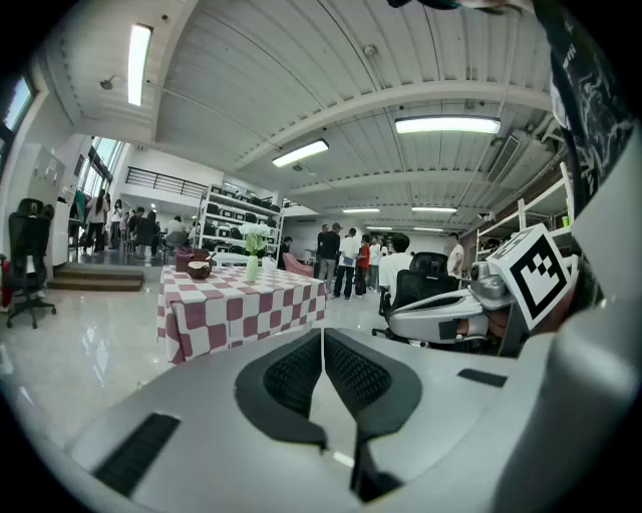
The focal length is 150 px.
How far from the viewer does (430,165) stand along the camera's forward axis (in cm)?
229.3

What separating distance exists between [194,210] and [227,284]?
8218mm

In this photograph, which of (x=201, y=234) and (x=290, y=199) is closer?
(x=201, y=234)

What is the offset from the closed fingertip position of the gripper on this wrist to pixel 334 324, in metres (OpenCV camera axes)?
(0.182, 0.895, 1.863)

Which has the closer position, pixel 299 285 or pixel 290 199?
pixel 299 285

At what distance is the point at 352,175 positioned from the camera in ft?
10.910

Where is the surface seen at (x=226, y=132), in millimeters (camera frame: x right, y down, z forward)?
(-1703, -2221, 2005)

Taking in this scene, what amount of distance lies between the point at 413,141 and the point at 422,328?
2.896 m

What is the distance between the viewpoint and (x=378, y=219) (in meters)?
5.817

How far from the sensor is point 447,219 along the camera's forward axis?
4571mm

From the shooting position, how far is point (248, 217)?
320.9 centimetres

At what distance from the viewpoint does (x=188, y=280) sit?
0.510m

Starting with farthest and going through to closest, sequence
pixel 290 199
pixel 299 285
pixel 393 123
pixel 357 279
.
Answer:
pixel 290 199
pixel 357 279
pixel 393 123
pixel 299 285

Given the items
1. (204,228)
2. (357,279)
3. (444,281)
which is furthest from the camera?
(357,279)

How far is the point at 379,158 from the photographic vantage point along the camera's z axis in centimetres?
251.5

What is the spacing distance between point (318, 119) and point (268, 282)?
2.168 m

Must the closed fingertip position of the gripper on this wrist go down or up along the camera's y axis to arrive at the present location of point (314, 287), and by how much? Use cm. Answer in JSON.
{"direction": "down", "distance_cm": 13.0}

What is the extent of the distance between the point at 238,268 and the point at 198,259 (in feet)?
1.126

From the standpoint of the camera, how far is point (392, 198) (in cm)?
420.1

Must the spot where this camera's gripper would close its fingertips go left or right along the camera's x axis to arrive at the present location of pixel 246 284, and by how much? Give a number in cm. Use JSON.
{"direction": "left", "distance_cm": 34.4}

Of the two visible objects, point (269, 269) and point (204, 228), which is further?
point (204, 228)

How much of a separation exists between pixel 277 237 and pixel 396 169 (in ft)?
11.313

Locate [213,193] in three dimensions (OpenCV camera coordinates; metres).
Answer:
(-2.073, -1.195, 2.436)

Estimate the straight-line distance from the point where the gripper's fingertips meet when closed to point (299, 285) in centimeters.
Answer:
68.8

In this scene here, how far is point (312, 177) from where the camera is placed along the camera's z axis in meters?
3.690

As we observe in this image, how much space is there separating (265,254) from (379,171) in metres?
3.382

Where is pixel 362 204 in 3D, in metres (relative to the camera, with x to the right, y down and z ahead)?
(1.473, -1.794, 5.070)
